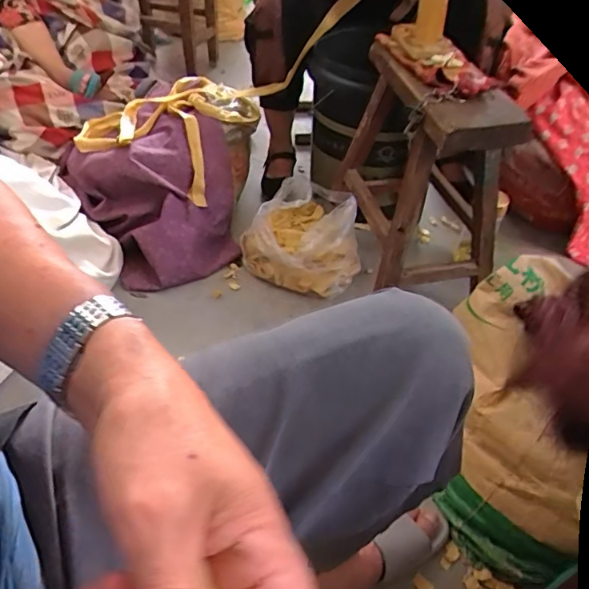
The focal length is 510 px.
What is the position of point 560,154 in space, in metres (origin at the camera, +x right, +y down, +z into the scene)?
(0.589, -0.309, 1.138)

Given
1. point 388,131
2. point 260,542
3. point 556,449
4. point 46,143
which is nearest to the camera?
point 260,542

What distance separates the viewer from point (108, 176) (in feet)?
3.777

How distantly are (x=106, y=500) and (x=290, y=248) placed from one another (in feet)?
2.997

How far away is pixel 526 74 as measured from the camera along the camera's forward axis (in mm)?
1185

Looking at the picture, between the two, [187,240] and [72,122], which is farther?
[72,122]

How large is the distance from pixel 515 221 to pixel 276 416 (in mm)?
1269

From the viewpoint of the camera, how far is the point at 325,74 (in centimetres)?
105.6

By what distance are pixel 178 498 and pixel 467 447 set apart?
1.995 ft

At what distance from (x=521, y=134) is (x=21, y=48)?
4.843 feet

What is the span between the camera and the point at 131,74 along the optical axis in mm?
1718

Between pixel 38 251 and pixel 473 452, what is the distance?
2.058 ft

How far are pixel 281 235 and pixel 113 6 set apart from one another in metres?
1.174

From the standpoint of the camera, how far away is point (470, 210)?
1.023 meters

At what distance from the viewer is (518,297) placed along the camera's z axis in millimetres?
702

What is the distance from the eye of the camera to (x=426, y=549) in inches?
27.49

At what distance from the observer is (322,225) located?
3.577 feet

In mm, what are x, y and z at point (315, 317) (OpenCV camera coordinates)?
(16, 17, 379)

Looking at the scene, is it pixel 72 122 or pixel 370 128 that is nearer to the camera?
pixel 370 128

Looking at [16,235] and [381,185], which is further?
[381,185]

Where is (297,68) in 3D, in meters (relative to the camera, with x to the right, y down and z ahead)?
(0.007, -0.554, 1.258)

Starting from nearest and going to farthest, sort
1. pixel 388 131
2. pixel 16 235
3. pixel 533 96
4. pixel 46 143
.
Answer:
pixel 16 235 < pixel 388 131 < pixel 533 96 < pixel 46 143

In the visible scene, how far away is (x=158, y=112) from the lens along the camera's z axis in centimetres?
121.9
